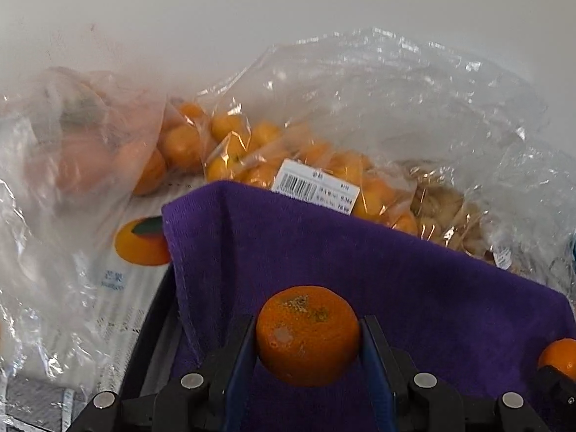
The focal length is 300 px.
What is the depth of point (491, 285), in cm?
20.2
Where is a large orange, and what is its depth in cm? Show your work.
Pixel: (305, 329)
Endpoints: (256, 336), (359, 336)
Size in pixels = 359 - 256 = 103 px
True size ≈ 3.7 cm
Depth = focal length * true size / size in pixels = 300 * 3.7 / 103 = 10.8 cm
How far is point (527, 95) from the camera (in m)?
0.224
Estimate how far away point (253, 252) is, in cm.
17.7
